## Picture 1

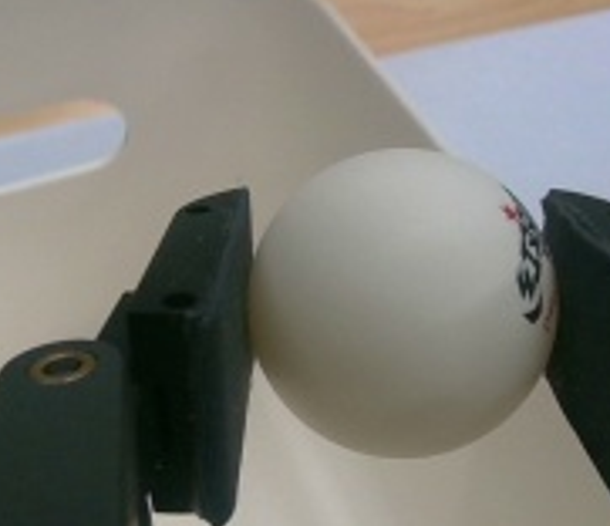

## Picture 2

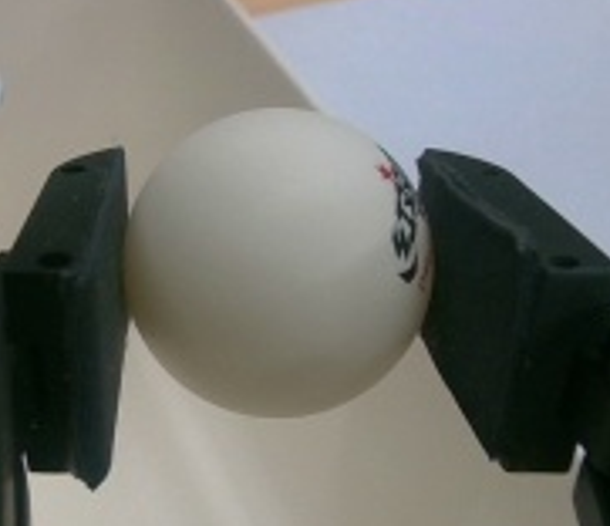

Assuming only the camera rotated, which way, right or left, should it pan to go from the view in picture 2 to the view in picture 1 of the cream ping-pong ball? Left.
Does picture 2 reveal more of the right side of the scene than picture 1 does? Yes.
